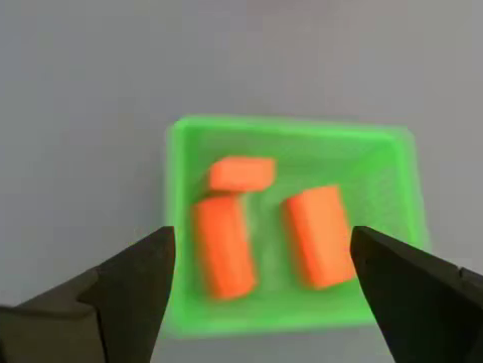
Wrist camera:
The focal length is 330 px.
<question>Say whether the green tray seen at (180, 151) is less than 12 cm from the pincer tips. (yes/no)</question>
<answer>Yes.</answer>
